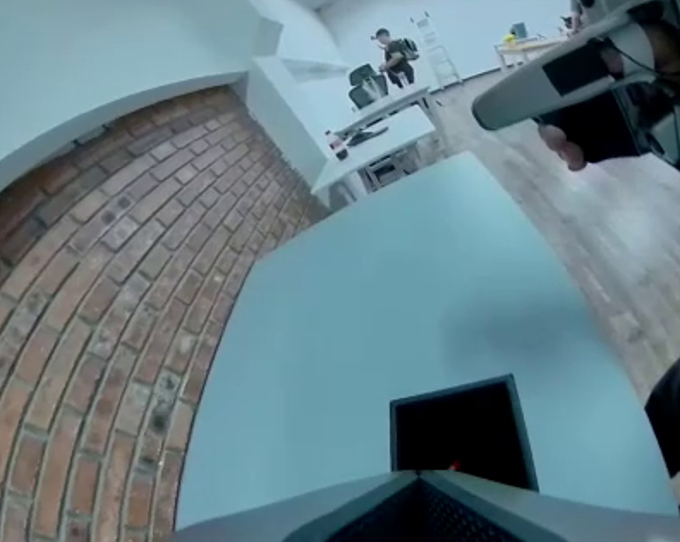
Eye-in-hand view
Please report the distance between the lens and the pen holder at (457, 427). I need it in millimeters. Around 135 millimeters
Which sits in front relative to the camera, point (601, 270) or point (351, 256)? Point (351, 256)
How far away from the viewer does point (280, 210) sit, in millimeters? Around 1255 millimeters
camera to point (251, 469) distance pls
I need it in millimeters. Around 336 millimeters
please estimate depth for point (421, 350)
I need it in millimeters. Around 303 millimeters
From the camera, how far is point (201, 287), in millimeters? Around 744 millimeters
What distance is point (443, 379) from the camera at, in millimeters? Around 257 millimeters
